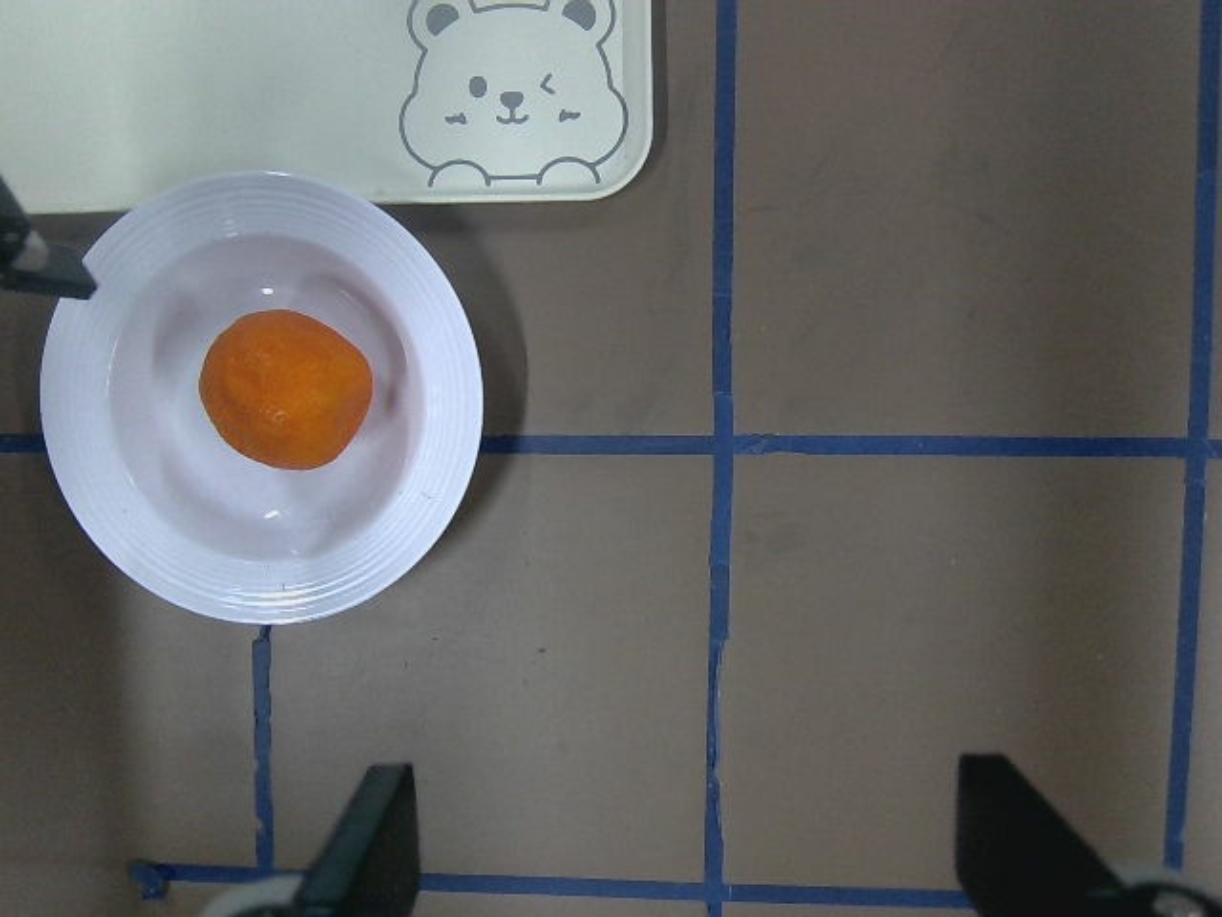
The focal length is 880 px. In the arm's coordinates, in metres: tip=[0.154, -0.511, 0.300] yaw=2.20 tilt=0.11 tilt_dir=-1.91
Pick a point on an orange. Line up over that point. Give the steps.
Orange: pixel (287, 383)
Where the gripper would land: (676, 566)
Error right in the image ≈ -0.173 m
Error up in the image ≈ 0.095 m
Image right, in the arm's axes = (cos(yaw), sin(yaw)) = (cos(2.20), sin(2.20)) = (-0.589, 0.808)
Image up, in the arm's axes = (-sin(yaw), cos(yaw)) = (-0.808, -0.589)
Move = error right × image right + error up × image up = -0.173 × (-0.589, 0.808) + 0.095 × (-0.808, -0.589) = (0.025, -0.196) m
Goal = tip + move = (0.154, -0.511) + (0.025, -0.196) = (0.179, -0.707) m
Distance to move = √(0.025² + (-0.196)²) = 0.198 m
Already lined up (within 0.02 m)? 0.198 ≥ 0.02, so no
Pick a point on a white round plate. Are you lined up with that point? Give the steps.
White round plate: pixel (239, 539)
Where the gripper would land: (676, 566)
Error right in the image ≈ -0.224 m
Error up in the image ≈ 0.020 m
Image right, in the arm's axes = (cos(yaw), sin(yaw)) = (cos(2.20), sin(2.20)) = (-0.589, 0.808)
Image up, in the arm's axes = (-sin(yaw), cos(yaw)) = (-0.808, -0.589)
Move = error right × image right + error up × image up = -0.224 × (-0.589, 0.808) + 0.020 × (-0.808, -0.589) = (0.116, -0.193) m
Goal = tip + move = (0.154, -0.511) + (0.116, -0.193) = (0.270, -0.704) m
Distance to move = √(0.116² + (-0.193)²) = 0.225 m
Lined up (within 0.02 m)? 0.225 ≥ 0.02, so no
